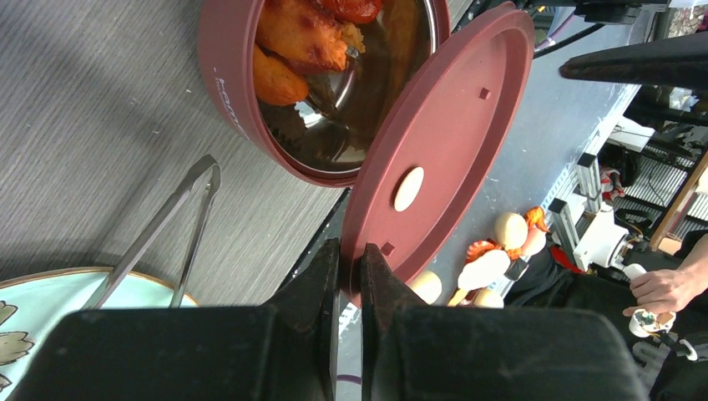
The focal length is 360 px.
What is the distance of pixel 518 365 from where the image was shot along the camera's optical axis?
0.030m

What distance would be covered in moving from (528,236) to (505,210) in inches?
3.18

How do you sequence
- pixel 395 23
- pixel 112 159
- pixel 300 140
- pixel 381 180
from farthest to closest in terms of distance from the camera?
pixel 300 140
pixel 395 23
pixel 112 159
pixel 381 180

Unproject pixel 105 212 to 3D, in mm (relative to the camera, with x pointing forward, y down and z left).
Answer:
(237, 7, 164)

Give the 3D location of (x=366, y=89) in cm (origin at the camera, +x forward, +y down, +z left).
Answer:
(29.7, -9.3, -1.0)

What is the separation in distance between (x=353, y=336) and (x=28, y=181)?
37.3cm

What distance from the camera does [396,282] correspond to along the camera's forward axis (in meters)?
0.096

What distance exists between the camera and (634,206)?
3.243 meters

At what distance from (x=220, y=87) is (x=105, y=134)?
0.282 ft

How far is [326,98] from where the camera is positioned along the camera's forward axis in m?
0.301

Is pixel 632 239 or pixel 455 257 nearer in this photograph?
pixel 455 257

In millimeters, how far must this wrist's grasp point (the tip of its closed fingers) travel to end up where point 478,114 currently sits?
96

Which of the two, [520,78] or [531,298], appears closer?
[520,78]

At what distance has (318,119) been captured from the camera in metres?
0.299

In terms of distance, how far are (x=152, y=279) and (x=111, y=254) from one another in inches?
1.31

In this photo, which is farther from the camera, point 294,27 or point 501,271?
point 501,271

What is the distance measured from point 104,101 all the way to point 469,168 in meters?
0.222

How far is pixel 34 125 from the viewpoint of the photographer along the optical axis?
0.648ft

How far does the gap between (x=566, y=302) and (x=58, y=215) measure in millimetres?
968

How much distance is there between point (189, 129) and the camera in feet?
0.817

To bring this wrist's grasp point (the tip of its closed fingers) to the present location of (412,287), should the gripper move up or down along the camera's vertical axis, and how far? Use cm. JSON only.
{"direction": "down", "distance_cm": 9.1}

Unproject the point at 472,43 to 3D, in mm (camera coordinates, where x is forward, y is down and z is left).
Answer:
(112, -50, -37)

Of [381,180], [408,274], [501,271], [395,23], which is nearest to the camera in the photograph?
[381,180]

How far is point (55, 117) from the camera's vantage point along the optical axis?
20.1 cm

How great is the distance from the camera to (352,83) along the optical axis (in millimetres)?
303

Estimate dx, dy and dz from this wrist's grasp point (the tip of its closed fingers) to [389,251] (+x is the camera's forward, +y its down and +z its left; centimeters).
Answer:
(2.0, 0.5, -1.9)

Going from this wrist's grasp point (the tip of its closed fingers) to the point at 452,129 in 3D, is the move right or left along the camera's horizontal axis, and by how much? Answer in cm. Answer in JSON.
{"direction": "right", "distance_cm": 4.8}
